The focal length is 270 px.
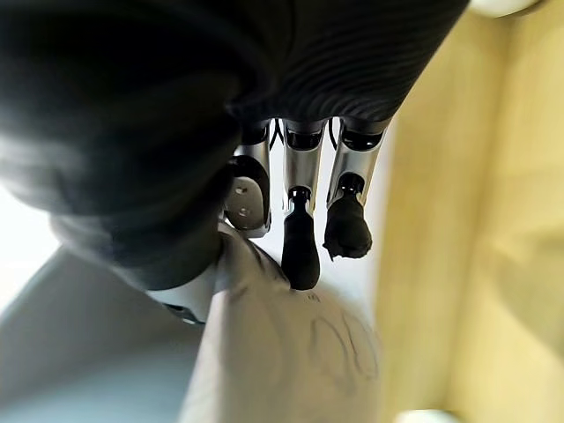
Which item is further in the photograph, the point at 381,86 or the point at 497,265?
the point at 497,265

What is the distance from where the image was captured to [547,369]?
0.108 metres

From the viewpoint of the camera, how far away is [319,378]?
0.291 ft

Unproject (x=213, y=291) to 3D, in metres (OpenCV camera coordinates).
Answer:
(-0.019, 0.022, 0.085)

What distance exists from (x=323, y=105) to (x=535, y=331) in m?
0.144

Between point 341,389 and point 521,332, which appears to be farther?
point 521,332

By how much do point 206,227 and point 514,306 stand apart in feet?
0.558

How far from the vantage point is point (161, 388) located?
0.482ft

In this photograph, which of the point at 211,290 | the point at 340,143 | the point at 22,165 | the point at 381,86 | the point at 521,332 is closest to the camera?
the point at 22,165

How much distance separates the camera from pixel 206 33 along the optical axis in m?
0.039

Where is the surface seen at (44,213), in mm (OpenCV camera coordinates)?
(-257, -10, 297)

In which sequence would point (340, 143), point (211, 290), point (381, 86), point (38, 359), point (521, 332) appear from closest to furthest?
1. point (381, 86)
2. point (211, 290)
3. point (340, 143)
4. point (521, 332)
5. point (38, 359)

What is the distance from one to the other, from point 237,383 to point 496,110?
216 millimetres

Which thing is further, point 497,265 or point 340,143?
point 497,265

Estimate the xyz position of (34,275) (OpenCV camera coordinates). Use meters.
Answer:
(-0.176, 0.039, 0.195)

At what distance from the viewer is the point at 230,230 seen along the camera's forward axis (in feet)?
0.303

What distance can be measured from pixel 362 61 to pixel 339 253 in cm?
7.4

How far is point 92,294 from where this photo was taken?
0.177 metres

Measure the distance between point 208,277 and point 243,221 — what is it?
37 mm

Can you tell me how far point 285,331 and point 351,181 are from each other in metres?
0.068

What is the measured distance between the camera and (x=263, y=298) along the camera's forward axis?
0.289 feet

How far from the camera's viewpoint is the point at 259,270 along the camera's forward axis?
0.091 m

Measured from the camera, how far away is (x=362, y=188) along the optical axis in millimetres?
122
